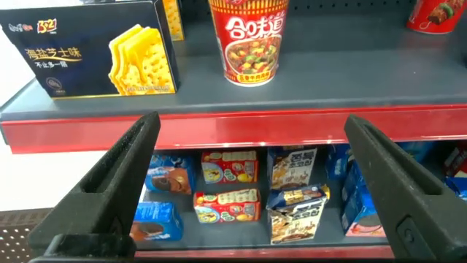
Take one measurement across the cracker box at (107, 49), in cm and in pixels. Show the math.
Real size ≈ 16.3 cm
Endpoints: (21, 55), (172, 45)
Size in pixels = √((172 − 21)² + (55 − 45)²) = 151 px
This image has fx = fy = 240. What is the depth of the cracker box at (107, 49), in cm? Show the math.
Distance = focal length × real size / size in pixels = 240 × 16.3 / 151 = 25.9 cm
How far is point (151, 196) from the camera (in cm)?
64.0
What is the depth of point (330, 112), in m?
0.258
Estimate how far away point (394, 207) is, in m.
0.087
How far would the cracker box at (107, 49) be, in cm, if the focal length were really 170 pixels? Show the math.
Distance = focal length × real size / size in pixels = 170 × 16.3 / 151 = 18.4 cm
